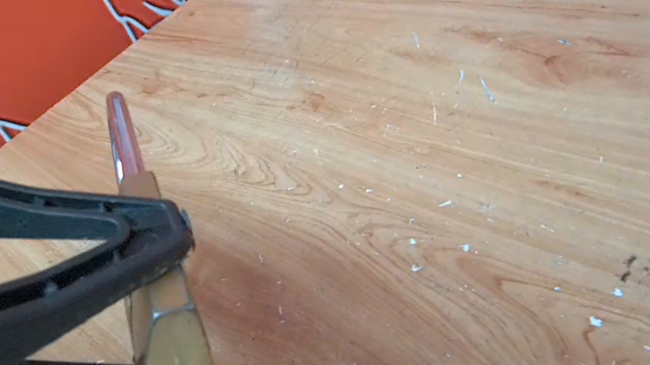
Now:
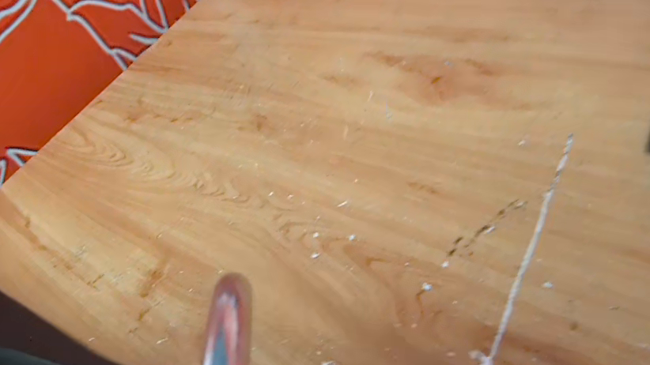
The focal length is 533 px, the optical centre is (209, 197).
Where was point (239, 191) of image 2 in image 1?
[296, 181]
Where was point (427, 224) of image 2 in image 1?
[577, 236]
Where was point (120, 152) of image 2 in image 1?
[134, 128]
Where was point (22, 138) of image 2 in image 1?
[12, 108]
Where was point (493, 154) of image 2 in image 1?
out of view
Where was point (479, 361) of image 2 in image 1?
out of view
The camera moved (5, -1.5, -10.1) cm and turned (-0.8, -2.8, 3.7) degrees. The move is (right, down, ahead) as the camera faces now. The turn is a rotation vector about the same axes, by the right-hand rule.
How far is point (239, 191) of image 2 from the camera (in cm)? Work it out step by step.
Match in image 1: (296, 181)
Lens distortion: small
With the camera's turn undone = (296, 181) rotated by (0.8, 2.8, -3.7) degrees = (322, 167)
Shift in x = 322 - 239 = 83 px
Pixels from centre = 322 - 209 = 113 px
Depth = (focal length * move right - pixels from centre * move ahead) / shift = (533 * 5 - 113 * (-10.1)) / 83 = (2665 - (-1141.3)) / 83 = 3806.3 / 83 = 45.9 cm
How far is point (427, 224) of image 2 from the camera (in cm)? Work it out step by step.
Match in image 1: (577, 236)
Lens distortion: small
With the camera's turn undone = (577, 236) rotated by (0.8, 2.8, -3.7) degrees = (618, 204)
Shift in x = 618 - 427 = 191 px
Pixels from centre = 618 - 209 = 409 px
Depth = (focal length * move right - pixels from centre * move ahead) / shift = (533 * 5 - 409 * (-10.1)) / 191 = (2665 - (-4130.9)) / 191 = 6795.9 / 191 = 35.6 cm
